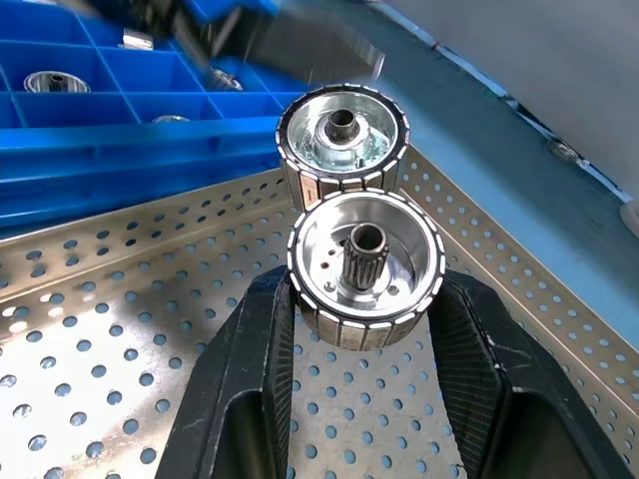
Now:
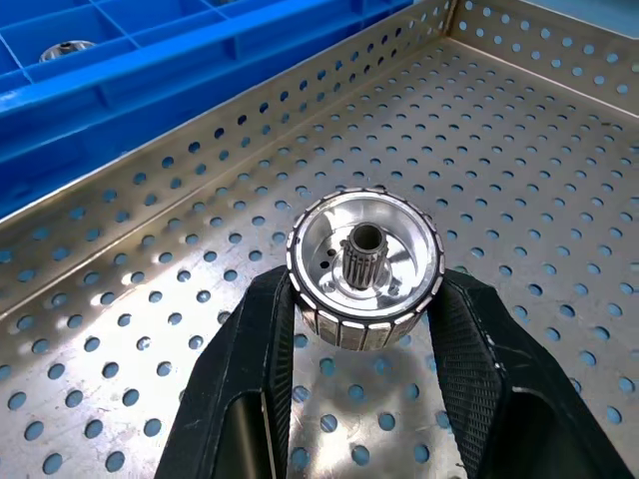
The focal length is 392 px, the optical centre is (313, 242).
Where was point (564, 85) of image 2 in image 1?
[454, 240]
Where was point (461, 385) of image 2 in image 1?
on the gripper
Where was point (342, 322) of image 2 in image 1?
on the gripper
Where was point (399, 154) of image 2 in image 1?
hidden
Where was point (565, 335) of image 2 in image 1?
[412, 445]
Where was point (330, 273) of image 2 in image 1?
moved
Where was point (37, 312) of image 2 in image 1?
out of view
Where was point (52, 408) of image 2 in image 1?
out of view
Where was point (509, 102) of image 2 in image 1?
hidden
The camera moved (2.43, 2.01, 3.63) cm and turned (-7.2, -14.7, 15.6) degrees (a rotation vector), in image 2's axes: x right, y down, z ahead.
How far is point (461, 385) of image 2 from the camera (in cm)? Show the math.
In image 1: it moves with the camera, so can't triangulate
Estimated depth ~ 7.4 cm
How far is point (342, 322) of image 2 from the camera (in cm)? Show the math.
In image 1: it moves with the camera, so can't triangulate
Estimated depth ~ 8.3 cm
